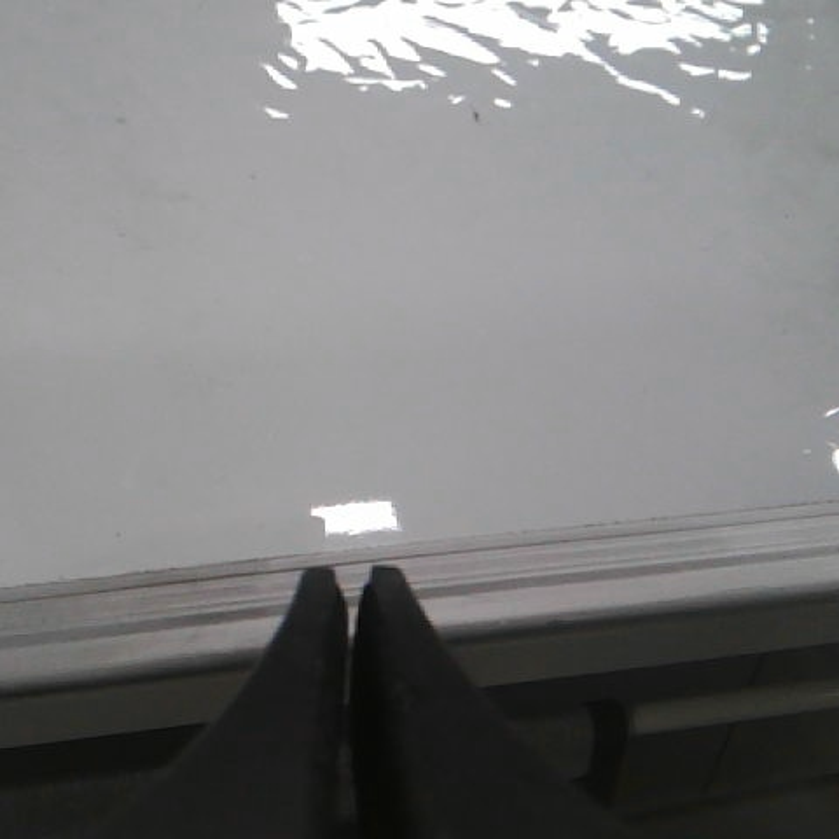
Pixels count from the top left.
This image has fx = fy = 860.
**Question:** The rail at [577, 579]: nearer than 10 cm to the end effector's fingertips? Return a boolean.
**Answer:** true

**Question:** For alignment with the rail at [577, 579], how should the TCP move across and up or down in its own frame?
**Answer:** 4.9 cm to the right; 3.1 cm down

